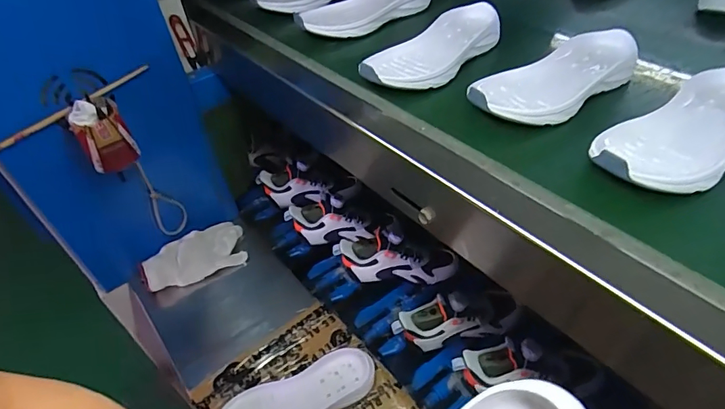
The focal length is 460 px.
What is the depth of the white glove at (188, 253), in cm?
85.1
